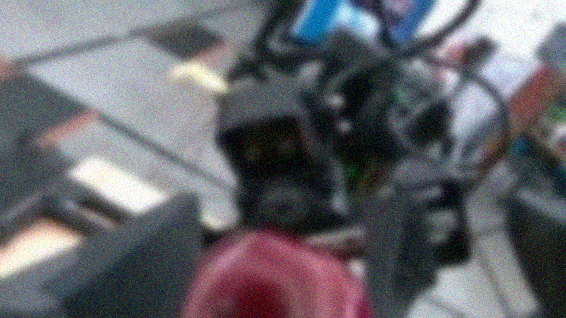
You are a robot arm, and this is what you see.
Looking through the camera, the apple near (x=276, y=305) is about thirteen centimetres away.
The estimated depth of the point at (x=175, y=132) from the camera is two hundred seventy-four centimetres.
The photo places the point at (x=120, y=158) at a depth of two hundred twenty-four centimetres.
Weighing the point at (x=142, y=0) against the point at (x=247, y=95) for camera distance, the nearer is the point at (x=247, y=95).
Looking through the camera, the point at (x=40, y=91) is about two hundred thirty-six centimetres away.
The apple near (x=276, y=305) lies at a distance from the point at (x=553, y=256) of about eight centimetres.
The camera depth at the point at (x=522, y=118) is four hundred thirty-five centimetres.
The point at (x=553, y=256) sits nine centimetres from the camera.
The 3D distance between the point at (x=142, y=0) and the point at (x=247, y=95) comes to four hundred eighty-two centimetres.
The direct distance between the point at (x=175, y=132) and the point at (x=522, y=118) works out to three hundred sixty-two centimetres.
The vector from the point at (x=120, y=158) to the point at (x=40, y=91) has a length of sixty-one centimetres.
